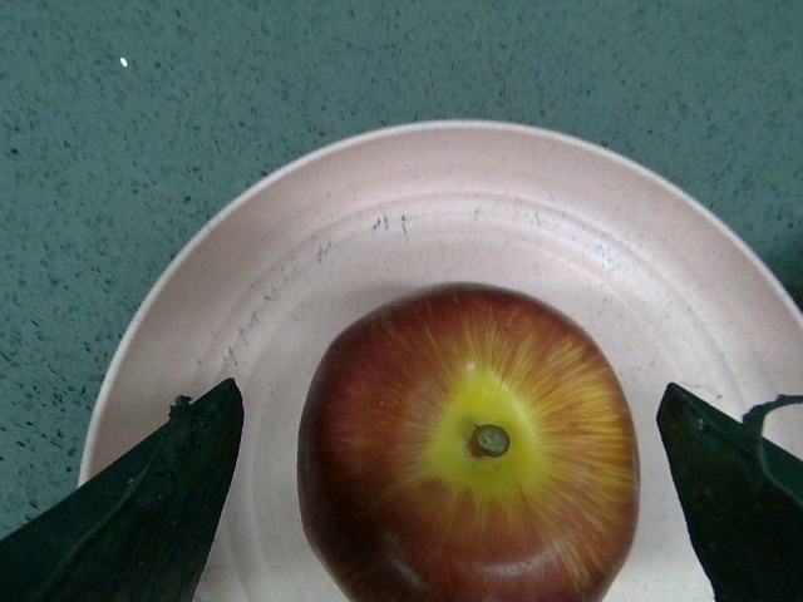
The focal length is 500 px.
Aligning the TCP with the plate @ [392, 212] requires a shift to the left.
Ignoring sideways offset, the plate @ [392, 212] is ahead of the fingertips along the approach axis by 9.3 centimeters.
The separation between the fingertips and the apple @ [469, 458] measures 1.3 centimeters.
